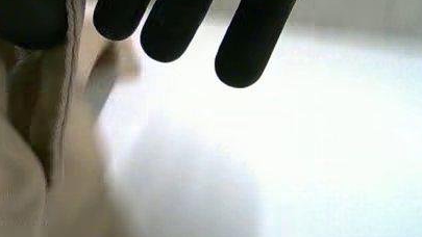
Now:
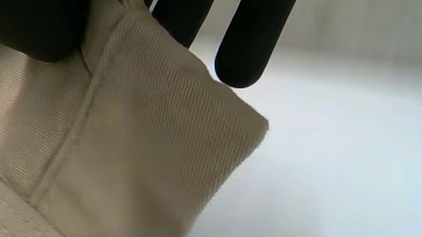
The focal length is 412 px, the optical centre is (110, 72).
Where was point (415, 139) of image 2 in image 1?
[339, 74]
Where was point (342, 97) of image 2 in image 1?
[281, 45]
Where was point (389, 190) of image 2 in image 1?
[324, 108]
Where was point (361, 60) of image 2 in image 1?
[294, 17]
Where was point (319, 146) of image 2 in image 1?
[269, 79]
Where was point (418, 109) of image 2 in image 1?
[340, 53]
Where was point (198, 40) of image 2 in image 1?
hidden
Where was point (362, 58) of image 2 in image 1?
[295, 15]
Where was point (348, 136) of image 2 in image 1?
[290, 72]
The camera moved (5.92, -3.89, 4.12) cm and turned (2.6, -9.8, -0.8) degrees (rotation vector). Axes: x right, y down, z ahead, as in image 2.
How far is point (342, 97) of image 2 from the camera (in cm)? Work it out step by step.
Same point in image 1: (281, 45)
Lens distortion: small
With the camera's turn undone = (281, 45) rotated by (-2.6, 9.8, 0.8) degrees = (371, 65)
Parallax in y = 65 - 97 = -32 px
Pixels from centre = 65 - 72 = -7 px
Depth = (focal length * move down - pixels from centre * move ahead) / parallax = (412 * (-3.89) - (-7) * 4.12) / (-32) = (-1602.68 - (-28.84)) / (-32) = -1573.84 / (-32) = 49.2 cm
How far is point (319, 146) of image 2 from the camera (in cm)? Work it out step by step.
Same point in image 1: (269, 79)
Lens distortion: small
With the camera's turn undone = (269, 79) rotated by (-2.6, 9.8, 0.8) degrees = (357, 102)
Parallax in y = 102 - 146 = -44 px
Pixels from centre = 102 - 72 = 30 px
Depth = (focal length * move down - pixels from centre * move ahead) / parallax = (412 * (-3.89) - 30 * 4.12) / (-44) = (-1602.68 - 123.6) / (-44) = -1726.28 / (-44) = 39.2 cm
